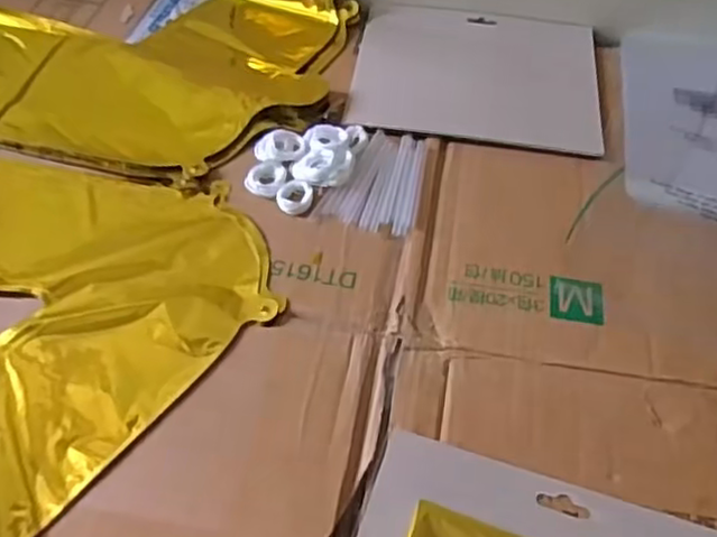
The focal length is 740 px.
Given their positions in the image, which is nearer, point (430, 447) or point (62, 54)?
point (430, 447)

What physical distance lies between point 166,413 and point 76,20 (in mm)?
399

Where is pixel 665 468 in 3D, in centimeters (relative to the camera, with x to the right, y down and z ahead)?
(16.7, 10.8, 40.3)

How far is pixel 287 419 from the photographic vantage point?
0.415 metres

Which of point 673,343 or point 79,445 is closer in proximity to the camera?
point 79,445

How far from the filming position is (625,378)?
0.434 m

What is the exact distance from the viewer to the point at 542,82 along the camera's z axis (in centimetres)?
59.9

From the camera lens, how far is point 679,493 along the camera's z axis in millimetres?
396

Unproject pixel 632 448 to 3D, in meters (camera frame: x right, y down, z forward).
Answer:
(0.151, 0.099, 0.409)

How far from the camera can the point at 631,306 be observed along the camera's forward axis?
464 mm

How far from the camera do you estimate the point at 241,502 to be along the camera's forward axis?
0.387 meters

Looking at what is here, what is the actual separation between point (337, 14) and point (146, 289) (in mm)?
316

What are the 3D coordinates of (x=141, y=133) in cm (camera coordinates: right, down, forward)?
(-15.7, -9.9, 54.6)

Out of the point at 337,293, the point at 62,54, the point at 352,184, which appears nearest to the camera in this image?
the point at 337,293

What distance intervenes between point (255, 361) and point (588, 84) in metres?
0.357

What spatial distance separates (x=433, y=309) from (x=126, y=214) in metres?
0.215

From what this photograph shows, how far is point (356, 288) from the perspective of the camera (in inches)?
18.58

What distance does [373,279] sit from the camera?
1.560 ft

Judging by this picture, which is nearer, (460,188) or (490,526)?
(490,526)

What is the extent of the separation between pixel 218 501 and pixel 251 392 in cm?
6.2

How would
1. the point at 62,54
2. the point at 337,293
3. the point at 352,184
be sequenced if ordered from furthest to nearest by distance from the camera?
the point at 62,54
the point at 352,184
the point at 337,293

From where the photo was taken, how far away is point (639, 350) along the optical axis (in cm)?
44.4

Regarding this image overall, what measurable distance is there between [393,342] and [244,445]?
0.105 metres
